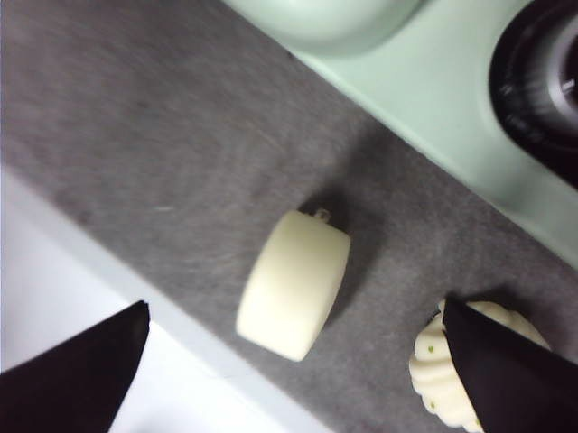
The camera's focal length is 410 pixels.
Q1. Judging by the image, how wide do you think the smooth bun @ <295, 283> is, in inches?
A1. Roughly 1.4 inches.

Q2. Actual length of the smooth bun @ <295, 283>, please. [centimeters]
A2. It comes to about 6.6 centimeters.

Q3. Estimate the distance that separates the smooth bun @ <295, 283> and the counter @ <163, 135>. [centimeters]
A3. Straight line: 10.3 centimeters.

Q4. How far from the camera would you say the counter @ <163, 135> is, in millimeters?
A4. The camera is 204 millimeters from the counter @ <163, 135>.

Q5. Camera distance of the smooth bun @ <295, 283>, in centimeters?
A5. That's 16.2 centimeters.

